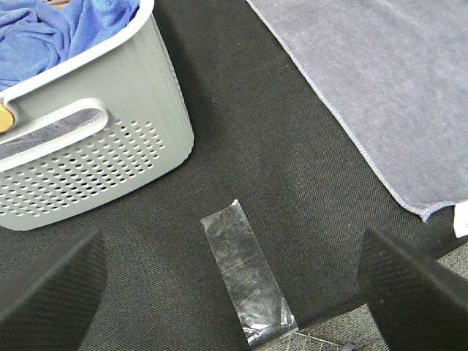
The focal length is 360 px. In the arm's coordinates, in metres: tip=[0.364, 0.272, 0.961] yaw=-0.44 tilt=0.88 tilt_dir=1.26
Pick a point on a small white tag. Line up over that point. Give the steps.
Small white tag: pixel (461, 221)
Where the gripper would land: (264, 320)
Offset right in the image ≈ 0.187 m
Offset up in the image ≈ 0.086 m
Image right, in the arm's axes = (cos(yaw), sin(yaw)) = (cos(-0.44), sin(-0.44)) = (0.905, -0.426)
Image up, in the arm's axes = (-sin(yaw), cos(yaw)) = (0.426, 0.905)
Move = offset right × image right + offset up × image up = 0.187 × (0.905, -0.426) + 0.086 × (0.426, 0.905) = (0.206, -0.002) m
Goal = tip + move = (0.364, 0.272) + (0.206, -0.002) = (0.570, 0.270) m
Distance to move = √(0.206² + (-0.002)²) = 0.206 m
Lined up to begin with (within 0.02 m)? 0.206 ≥ 0.02, so no
